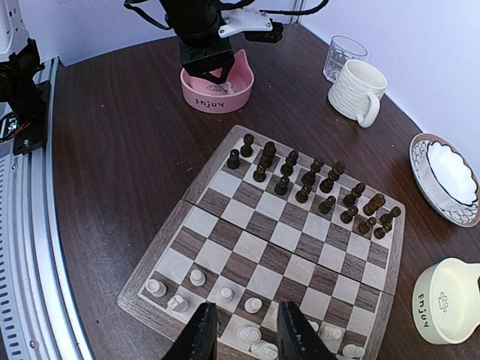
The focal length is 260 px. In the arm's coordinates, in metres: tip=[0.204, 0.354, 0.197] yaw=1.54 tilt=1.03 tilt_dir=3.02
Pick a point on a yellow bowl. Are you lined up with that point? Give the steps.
Yellow bowl: at (445, 300)
Going straight down, the gripper lands at: (227, 326)
Gap right in the image ≈ 0.322 m
Gap up in the image ≈ -0.009 m (as if seen from straight overhead; perspective puts the point's pixel above the landing spot)
Image right, in the arm's axes = (cos(yaw), sin(yaw)) = (cos(1.54), sin(1.54)) = (0.031, 1.000)
Image up, in the arm's axes = (-sin(yaw), cos(yaw)) = (-1.000, 0.031)
Move = gap right × image right + gap up × image up = 0.322 × (0.031, 1.000) + (-0.009) × (-1.000, 0.031) = (0.019, 0.322) m
New position = tip + move = (0.204, 0.354) + (0.019, 0.322) = (0.223, 0.676) m
Distance to move = √(0.019² + 0.322²) = 0.323 m
Lined up (within 0.02 m)? 0.323 ≥ 0.02, so no
